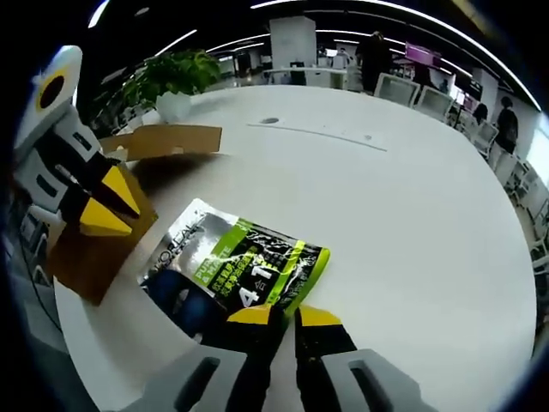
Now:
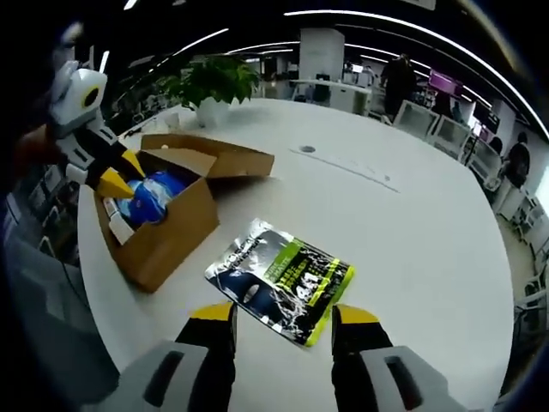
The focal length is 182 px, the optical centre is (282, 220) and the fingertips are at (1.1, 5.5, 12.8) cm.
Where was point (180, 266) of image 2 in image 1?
[119, 272]
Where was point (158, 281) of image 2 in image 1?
[99, 292]
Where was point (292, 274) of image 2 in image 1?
[232, 271]
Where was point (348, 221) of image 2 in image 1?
[318, 188]
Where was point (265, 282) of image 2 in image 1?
[196, 285]
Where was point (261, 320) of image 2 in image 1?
[193, 338]
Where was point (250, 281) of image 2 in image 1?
[180, 284]
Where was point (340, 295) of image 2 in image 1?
[309, 290]
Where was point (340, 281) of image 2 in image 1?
[308, 273]
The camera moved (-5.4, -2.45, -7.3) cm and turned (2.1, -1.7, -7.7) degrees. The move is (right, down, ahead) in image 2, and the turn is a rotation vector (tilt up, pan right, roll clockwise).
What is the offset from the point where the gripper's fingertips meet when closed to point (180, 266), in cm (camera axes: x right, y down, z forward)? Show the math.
In image 1: (119, 272)
Lens distortion: too large to triangulate
Estimated depth ≈ 22.1 cm
Right of the camera ≈ -14.3 cm
Down from the camera ≈ 6.5 cm
From the fingertips = (right, down, depth) - fingertips = (-14.3, 6.5, 22.1) - (1.1, 5.5, 12.8) = (-15.4, 1.0, 9.3) cm
Would closing now pinch that exact spot? no
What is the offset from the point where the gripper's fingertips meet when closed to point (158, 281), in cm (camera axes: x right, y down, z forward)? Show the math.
In image 1: (99, 292)
Lens distortion: too large to triangulate
Estimated depth ≈ 19.3 cm
Right of the camera ≈ -16.7 cm
Down from the camera ≈ 8.2 cm
From the fingertips = (right, down, depth) - fingertips = (-16.7, 8.2, 19.3) - (1.1, 5.5, 12.8) = (-17.8, 2.7, 6.5) cm
Would closing now pinch that exact spot? no
